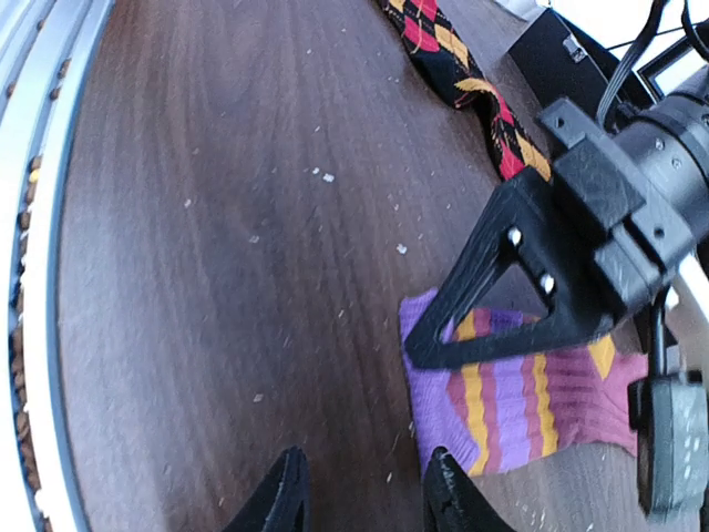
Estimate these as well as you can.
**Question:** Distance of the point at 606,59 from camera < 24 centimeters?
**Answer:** No

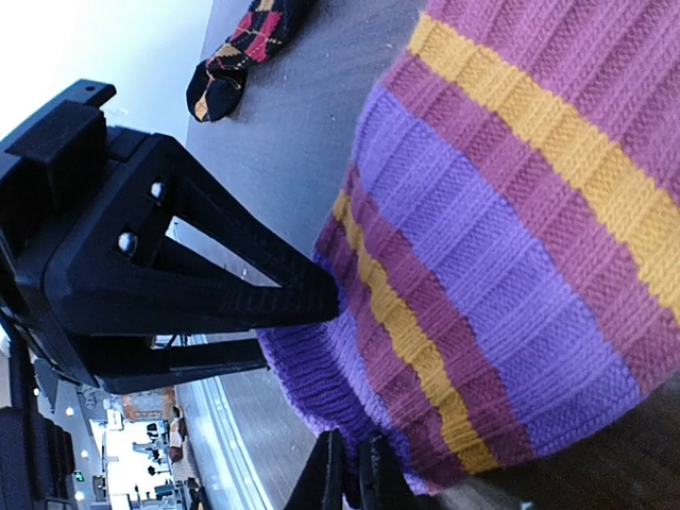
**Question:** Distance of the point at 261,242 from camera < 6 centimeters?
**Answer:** No

